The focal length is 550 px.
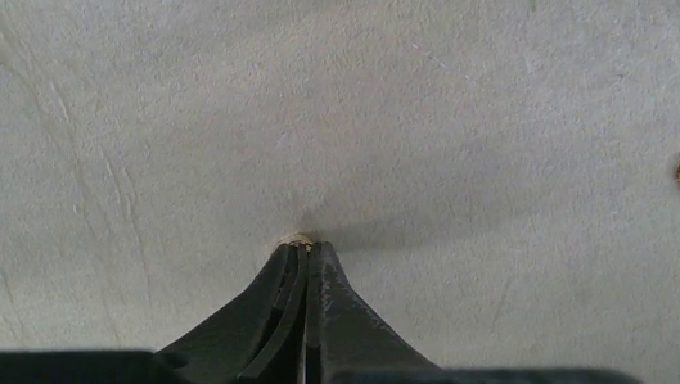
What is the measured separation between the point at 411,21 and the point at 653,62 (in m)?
0.058

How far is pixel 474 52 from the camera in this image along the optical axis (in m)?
0.128

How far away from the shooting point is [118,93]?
13.6cm

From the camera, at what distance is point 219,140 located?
0.464 ft

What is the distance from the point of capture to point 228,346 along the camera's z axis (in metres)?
0.080

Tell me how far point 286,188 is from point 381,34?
4.8 centimetres

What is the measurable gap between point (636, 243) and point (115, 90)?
0.472 feet

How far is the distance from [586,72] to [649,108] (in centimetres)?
1.9

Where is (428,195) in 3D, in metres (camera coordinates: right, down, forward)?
(0.024, 0.001, 0.147)

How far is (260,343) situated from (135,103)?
0.082 meters

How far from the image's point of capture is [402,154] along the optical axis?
0.141 metres

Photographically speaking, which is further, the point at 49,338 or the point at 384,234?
the point at 49,338

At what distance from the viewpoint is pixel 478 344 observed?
0.172 m

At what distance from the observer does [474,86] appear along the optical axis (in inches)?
5.20

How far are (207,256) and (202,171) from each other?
27 millimetres

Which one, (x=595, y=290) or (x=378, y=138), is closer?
(x=378, y=138)

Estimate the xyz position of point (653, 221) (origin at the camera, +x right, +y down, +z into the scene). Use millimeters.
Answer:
(84, 8, 149)

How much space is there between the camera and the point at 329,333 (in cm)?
8.5

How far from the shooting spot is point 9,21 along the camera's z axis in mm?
128

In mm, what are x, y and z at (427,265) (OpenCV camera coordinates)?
(25, 20, 158)

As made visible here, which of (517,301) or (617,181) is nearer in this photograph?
(617,181)
